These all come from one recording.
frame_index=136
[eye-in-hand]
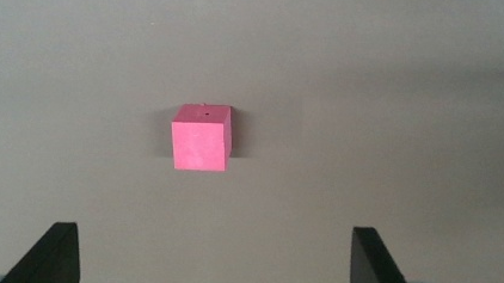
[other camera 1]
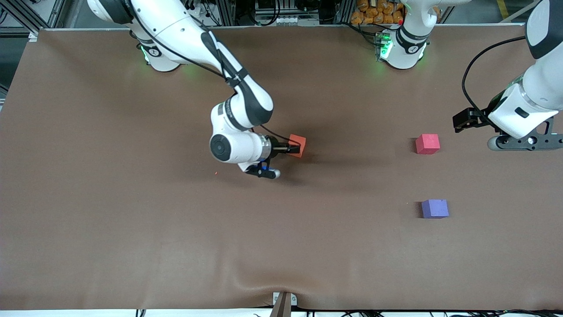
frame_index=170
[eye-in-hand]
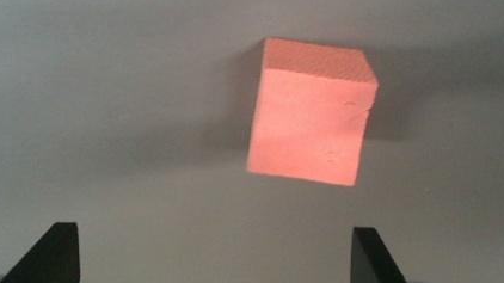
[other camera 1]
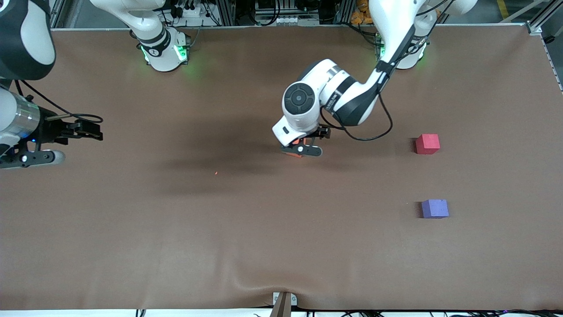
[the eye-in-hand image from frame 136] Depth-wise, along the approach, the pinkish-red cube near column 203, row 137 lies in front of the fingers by fourteen inches.
